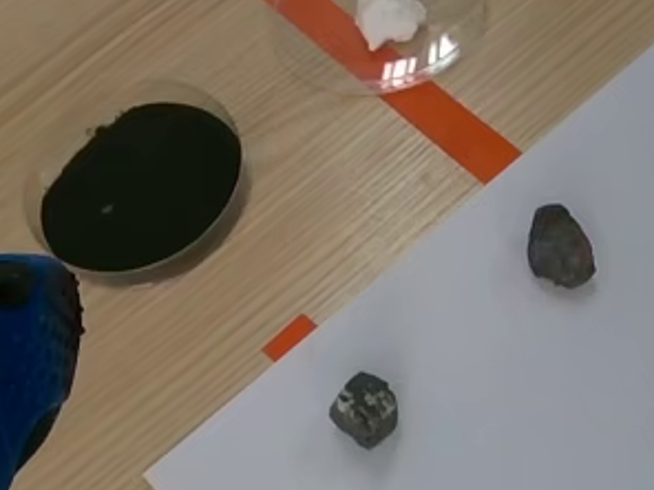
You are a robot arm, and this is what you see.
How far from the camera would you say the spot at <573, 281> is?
28.9 centimeters
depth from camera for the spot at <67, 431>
30.1 centimeters
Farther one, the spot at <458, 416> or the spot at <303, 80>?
the spot at <303, 80>
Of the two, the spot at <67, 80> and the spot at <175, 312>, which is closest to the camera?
the spot at <175, 312>
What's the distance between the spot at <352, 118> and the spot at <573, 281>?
11.2 centimeters
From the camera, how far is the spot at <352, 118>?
34.8 centimeters
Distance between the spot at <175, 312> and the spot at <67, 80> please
13.0 centimeters
